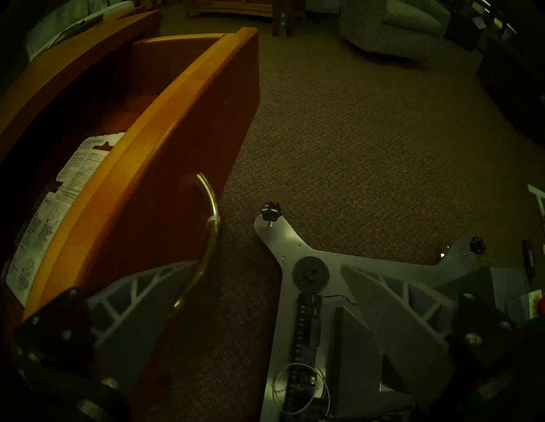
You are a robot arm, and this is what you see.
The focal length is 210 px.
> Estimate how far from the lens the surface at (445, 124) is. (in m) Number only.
1.089
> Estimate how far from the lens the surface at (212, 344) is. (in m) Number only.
0.536
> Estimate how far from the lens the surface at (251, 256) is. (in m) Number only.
0.672
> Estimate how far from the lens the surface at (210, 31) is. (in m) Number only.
1.781
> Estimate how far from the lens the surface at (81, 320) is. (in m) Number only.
0.045
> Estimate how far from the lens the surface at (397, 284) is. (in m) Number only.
0.077
